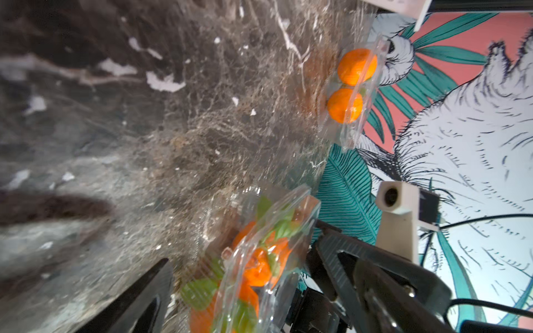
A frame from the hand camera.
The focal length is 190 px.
How far forward along the gripper's pointing direction does the orange @ x=337, y=102 sit relative to the gripper's fingertips? Answer in a sentence.
The orange @ x=337, y=102 is 290 millimetres ahead.
The orange @ x=337, y=102: lateral and vertical shift needed to align the TCP? Answer in a sentence.
Translate 140 millimetres to the right and 24 millimetres up.
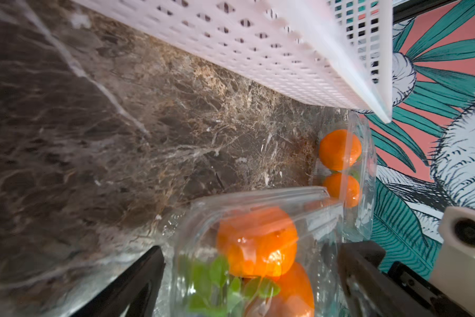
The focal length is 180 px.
How far forward along the gripper's pointing direction does the white perforated basket @ x=280, y=42 sit relative to the gripper's fingertips? Answer in a sentence.
The white perforated basket @ x=280, y=42 is 41 millimetres ahead.
The white perforated basket @ x=280, y=42: lateral and vertical shift needed to align the TCP? Answer in a sentence.
Translate 16 millimetres to the right and 94 millimetres up.
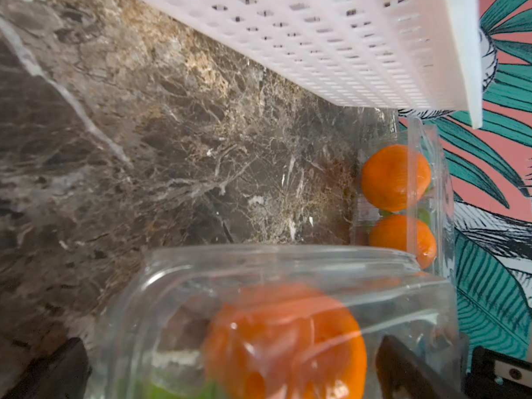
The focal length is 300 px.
How far forward along the gripper's pointing direction does the orange @ x=386, y=235 sit relative to the gripper's fingertips? Answer in a sentence.
The orange @ x=386, y=235 is 182 millimetres ahead.
The white perforated basket @ x=348, y=9: lateral and vertical shift needed to align the TCP? Answer in a sentence.
Translate 40 millimetres to the right and 93 millimetres up.
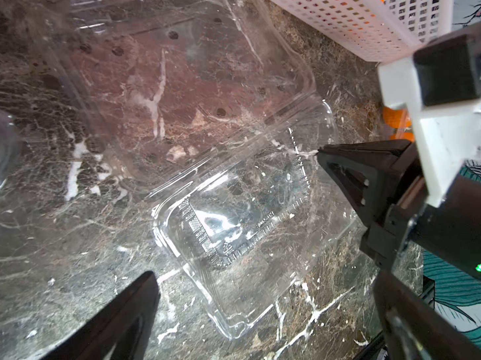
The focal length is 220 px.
How far forward along the gripper's pointing direction does the container @ x=191, y=89 sit relative to the gripper's fingertips? Answer in a sentence.
The container @ x=191, y=89 is 146 millimetres ahead.
The container @ x=191, y=89: lateral and vertical shift needed to align the TCP? Answer in a sentence.
Translate 66 millimetres to the left and 48 millimetres up.
